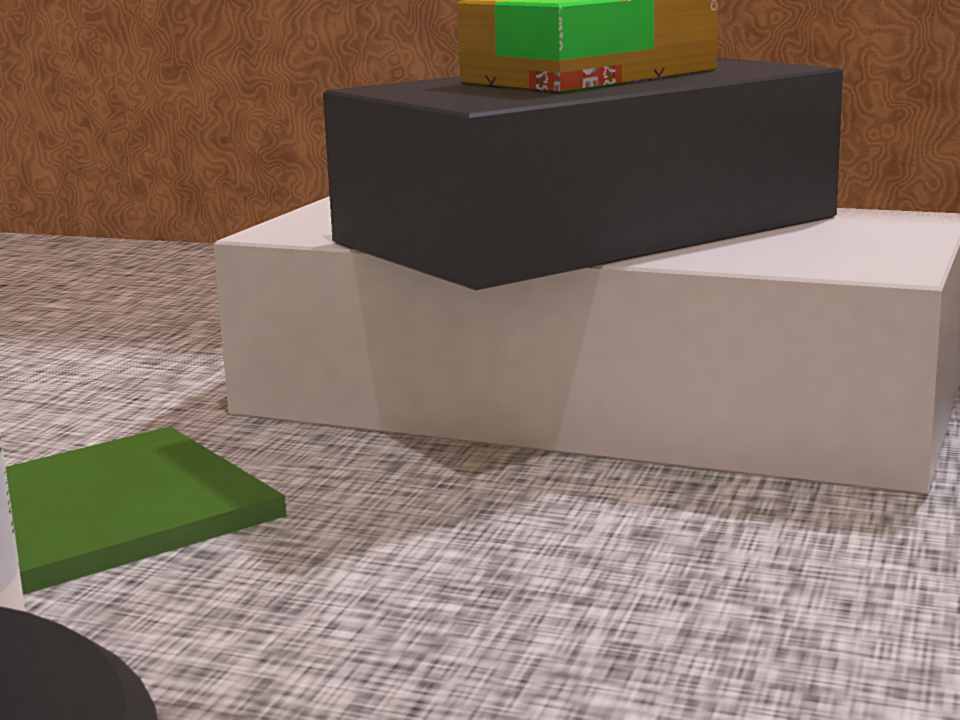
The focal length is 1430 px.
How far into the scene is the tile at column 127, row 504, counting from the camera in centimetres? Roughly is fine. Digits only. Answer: 34
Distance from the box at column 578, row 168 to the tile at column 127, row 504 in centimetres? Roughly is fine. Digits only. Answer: 14
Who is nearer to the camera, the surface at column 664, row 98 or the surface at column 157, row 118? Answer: surface at column 664, row 98
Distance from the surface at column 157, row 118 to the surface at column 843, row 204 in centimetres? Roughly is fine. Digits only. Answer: 30
